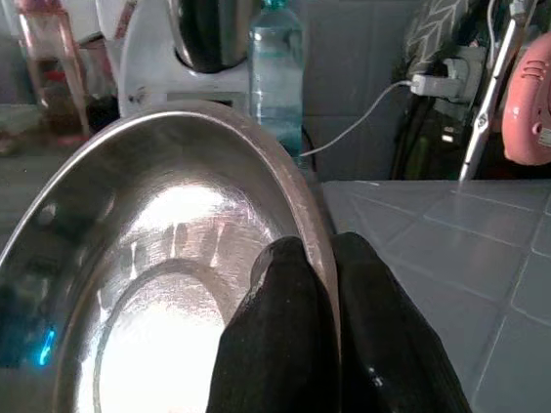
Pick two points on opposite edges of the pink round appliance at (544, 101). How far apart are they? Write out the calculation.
True span ≈ 14.8 cm
Edges: (544, 33), (544, 164)
Span in pixels = 164 − 33 = 131 px
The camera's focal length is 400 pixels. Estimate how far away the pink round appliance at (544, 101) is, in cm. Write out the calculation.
Depth = focal length × true span ÷ span in pixels = 400 × 14.8 ÷ 131 = 45.2 cm
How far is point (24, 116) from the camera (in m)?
0.649
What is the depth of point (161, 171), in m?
0.156
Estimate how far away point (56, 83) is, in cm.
68.4
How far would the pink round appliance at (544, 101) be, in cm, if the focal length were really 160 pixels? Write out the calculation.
Depth = focal length × true span ÷ span in pixels = 160 × 14.8 ÷ 131 = 18.1 cm
